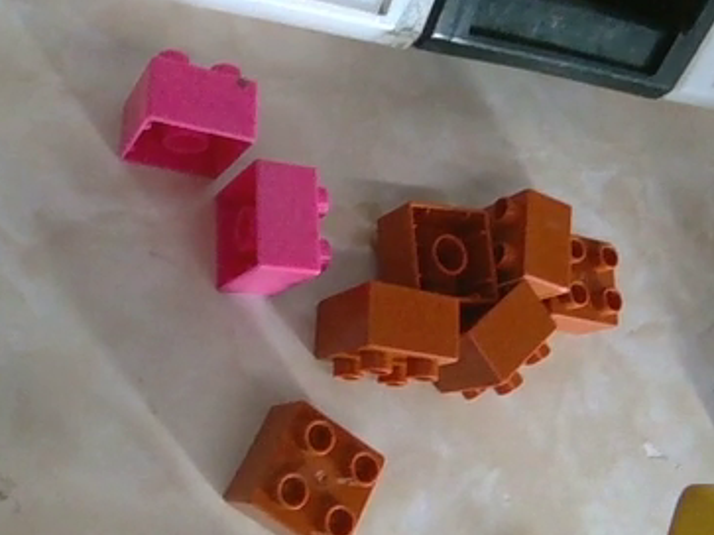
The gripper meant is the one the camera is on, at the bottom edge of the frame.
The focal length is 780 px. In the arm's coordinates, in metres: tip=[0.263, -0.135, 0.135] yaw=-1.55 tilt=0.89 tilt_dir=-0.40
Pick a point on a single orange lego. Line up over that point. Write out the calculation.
Single orange lego: at (307, 478)
Where the gripper would land: (65, 511)
Error right in the picture ≈ 0.060 m
Error up in the picture ≈ 0.009 m
Picture right, in the arm's axes = (cos(yaw), sin(yaw)) = (cos(-1.55), sin(-1.55)) = (0.021, -1.000)
Picture up, in the arm's axes = (-sin(yaw), cos(yaw)) = (1.000, 0.021)
Move = error right × picture right + error up × picture up = 0.060 × (0.021, -1.000) + 0.009 × (1.000, 0.021) = (0.010, -0.060) m
Target = tip + move = (0.263, -0.135) + (0.010, -0.060) = (0.273, -0.195) m
Length of the move = √(0.010² + (-0.060)²) = 0.061 m
Already lined up (within 0.02 m)? 0.061 ≥ 0.02, so no
